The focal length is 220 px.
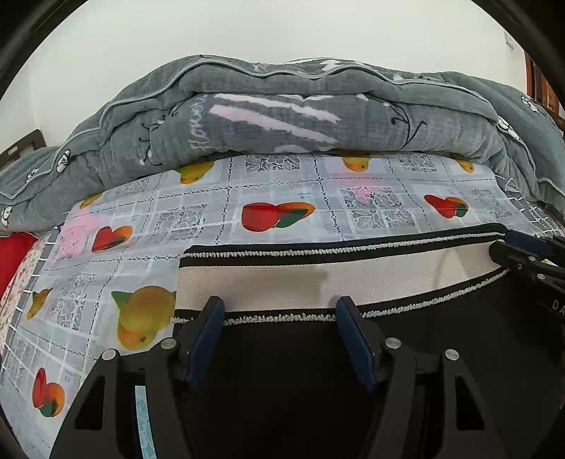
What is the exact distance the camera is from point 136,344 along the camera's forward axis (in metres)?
0.13

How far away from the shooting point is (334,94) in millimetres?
256

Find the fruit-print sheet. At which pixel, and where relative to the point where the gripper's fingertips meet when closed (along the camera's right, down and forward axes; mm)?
[275,198], offset (-4, -91, 129)

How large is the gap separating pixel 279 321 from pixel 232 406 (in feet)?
0.18

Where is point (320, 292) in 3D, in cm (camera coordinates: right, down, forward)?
(2.3, 2.7, 12.0)

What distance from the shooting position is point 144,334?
0.13 meters

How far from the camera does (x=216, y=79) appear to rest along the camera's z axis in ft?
0.82

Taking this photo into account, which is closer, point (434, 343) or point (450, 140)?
point (434, 343)

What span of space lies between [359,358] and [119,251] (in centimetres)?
27.8

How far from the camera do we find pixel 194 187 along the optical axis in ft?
0.93

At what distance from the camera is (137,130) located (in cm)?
29.3

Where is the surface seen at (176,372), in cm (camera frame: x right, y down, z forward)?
(-3.6, 4.4, 6.0)

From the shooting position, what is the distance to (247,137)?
0.27 m

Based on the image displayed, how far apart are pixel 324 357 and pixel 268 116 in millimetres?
276

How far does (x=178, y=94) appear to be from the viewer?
0.924 ft

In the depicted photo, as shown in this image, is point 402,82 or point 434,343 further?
point 402,82

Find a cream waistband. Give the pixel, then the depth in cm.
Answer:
[318,279], 12.4 cm

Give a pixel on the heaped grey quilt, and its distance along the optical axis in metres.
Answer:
(283,106), 0.250 metres

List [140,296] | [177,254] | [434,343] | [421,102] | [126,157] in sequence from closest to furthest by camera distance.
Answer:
[434,343] < [140,296] < [177,254] < [421,102] < [126,157]

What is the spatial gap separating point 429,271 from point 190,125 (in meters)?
0.33
